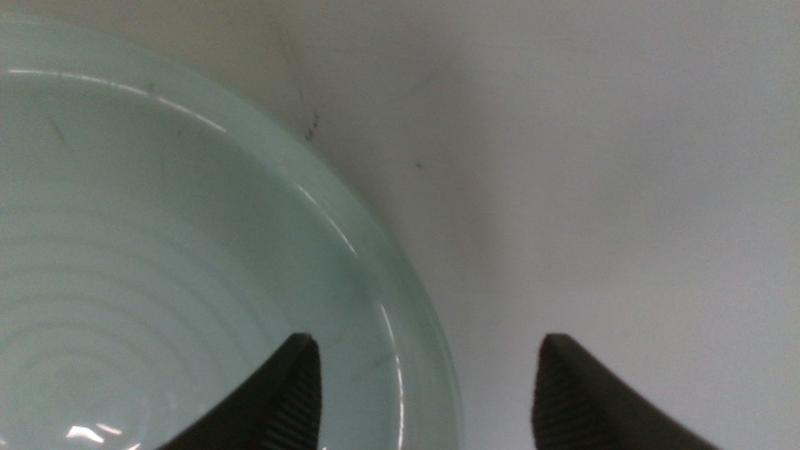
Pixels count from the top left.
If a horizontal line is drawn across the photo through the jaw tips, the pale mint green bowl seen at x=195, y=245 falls above it.
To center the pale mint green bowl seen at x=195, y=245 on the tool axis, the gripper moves 2.1 inches to the left and 0.8 inches up.
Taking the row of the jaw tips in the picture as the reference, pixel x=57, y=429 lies below it.
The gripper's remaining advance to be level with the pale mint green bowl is 0.7 inches.
